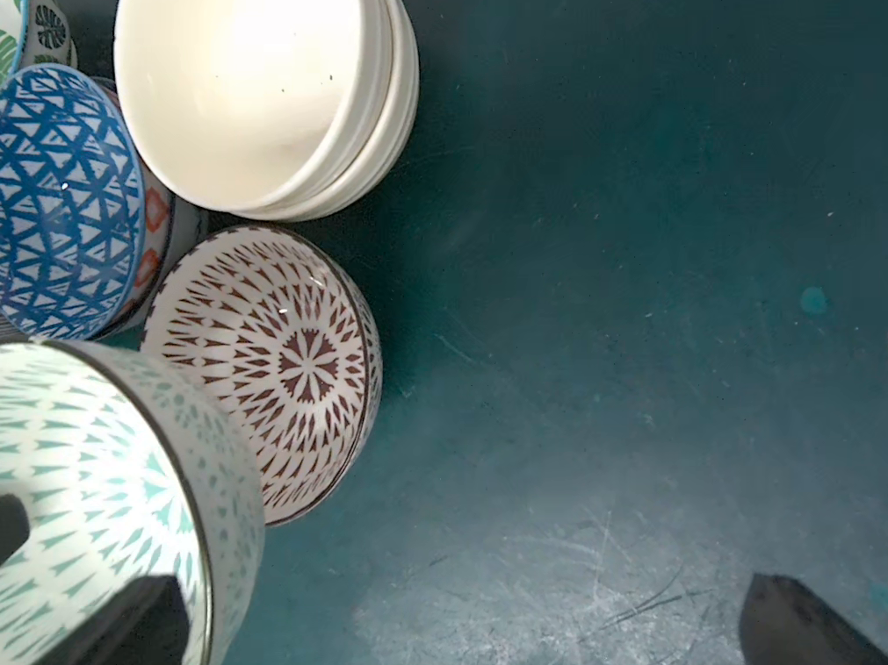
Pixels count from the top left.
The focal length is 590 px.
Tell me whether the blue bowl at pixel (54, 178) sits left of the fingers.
Yep
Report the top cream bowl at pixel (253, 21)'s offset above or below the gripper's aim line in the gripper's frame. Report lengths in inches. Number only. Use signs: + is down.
-2.6
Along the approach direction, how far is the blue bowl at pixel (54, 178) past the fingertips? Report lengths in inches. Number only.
9.4
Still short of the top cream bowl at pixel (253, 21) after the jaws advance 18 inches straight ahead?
Nope
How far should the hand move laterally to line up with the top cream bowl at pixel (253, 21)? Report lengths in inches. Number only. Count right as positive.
-3.5
